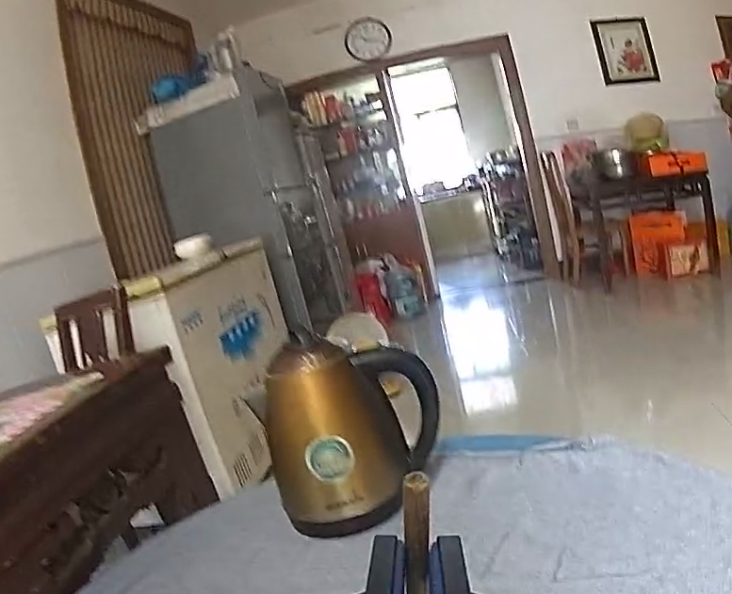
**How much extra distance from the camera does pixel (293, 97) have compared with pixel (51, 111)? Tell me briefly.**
7.8 feet behind.

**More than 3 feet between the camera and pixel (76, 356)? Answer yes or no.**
Yes

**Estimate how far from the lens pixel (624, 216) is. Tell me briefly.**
About 13.4 feet.

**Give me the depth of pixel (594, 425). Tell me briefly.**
Close to 6.4 feet.

